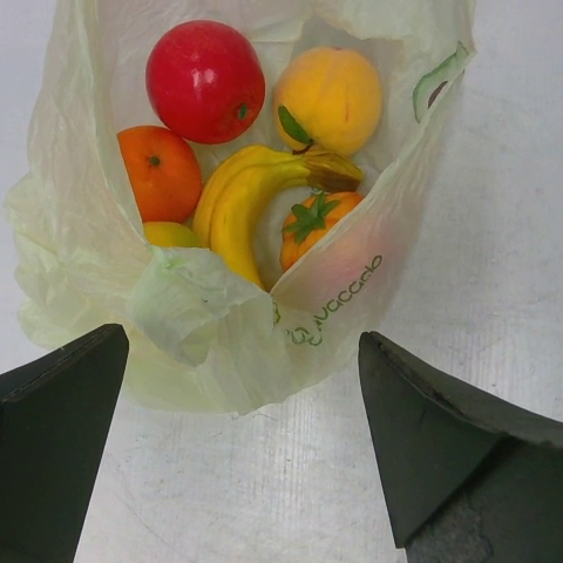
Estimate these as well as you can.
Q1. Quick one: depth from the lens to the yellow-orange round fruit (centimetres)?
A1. 30.9

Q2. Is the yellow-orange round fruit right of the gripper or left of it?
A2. right

